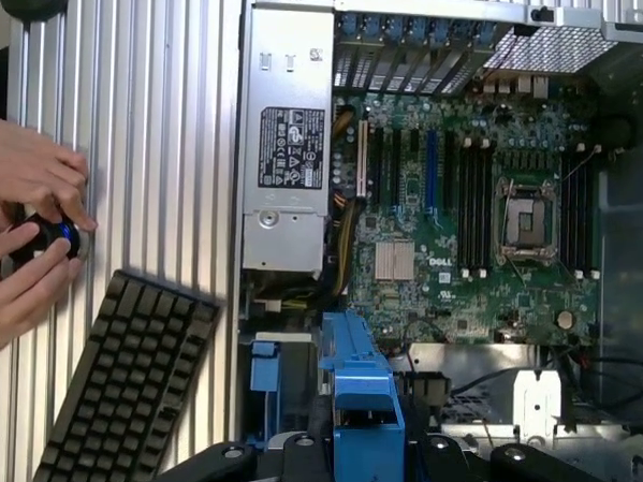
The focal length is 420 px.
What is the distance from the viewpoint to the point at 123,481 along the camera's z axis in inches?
17.47

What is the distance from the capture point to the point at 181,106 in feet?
1.62

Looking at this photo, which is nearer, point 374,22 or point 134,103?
point 374,22

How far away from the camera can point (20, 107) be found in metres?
0.49

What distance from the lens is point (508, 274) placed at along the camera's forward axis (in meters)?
0.48

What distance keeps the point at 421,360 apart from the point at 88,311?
15.21 inches

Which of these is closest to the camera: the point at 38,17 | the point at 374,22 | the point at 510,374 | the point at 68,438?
the point at 374,22

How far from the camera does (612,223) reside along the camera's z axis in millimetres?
477

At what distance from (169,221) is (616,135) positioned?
20.18 inches

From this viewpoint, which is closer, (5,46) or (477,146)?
(477,146)

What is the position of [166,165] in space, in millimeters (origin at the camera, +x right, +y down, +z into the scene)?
(-179, -87, 491)

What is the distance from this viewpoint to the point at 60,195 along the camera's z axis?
1.456ft

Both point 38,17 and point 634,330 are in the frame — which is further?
point 38,17

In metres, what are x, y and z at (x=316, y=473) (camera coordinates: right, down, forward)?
(-0.001, 0.047, 0.085)

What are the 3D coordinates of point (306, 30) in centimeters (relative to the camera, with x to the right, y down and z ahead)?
(-1.2, -16.7, 33.6)

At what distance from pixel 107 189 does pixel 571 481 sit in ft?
1.68

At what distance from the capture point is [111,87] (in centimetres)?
49.2

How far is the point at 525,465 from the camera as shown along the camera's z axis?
0.09 m

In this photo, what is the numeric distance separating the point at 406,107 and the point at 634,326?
1.123 feet

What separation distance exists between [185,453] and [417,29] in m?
0.49

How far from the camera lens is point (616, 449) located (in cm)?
38.8

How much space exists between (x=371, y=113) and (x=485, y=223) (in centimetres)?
18.3

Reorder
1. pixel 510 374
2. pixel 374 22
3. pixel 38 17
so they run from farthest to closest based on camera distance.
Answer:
pixel 38 17, pixel 510 374, pixel 374 22
